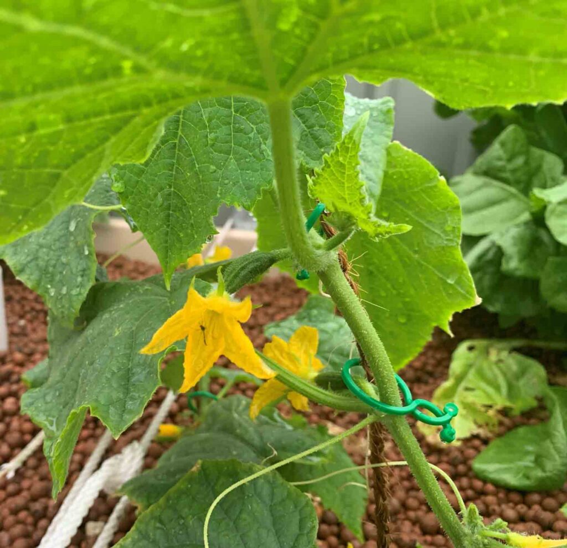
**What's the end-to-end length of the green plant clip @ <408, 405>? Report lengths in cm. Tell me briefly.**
4.4 cm.

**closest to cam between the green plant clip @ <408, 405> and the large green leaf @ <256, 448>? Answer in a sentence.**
That's the green plant clip.

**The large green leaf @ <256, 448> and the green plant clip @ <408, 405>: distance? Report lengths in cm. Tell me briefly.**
Just about 12.5 cm.

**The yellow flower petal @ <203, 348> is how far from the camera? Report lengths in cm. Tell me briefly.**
Around 28.7 cm.

